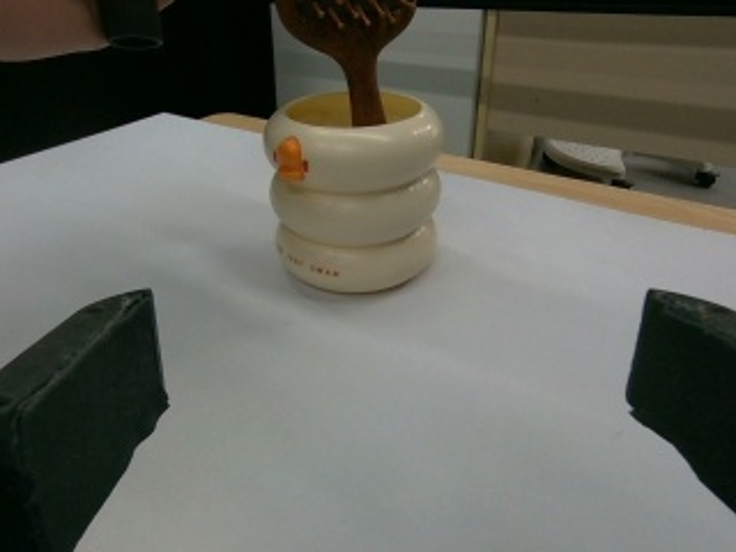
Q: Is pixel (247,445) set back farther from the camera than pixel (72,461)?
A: yes
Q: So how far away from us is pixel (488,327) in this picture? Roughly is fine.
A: roughly 11 in
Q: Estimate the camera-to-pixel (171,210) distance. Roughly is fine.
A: roughly 16 in
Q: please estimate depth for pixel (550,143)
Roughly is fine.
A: roughly 77 in
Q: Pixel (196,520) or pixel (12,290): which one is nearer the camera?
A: pixel (196,520)
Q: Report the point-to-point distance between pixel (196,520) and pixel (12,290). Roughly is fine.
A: roughly 9 in
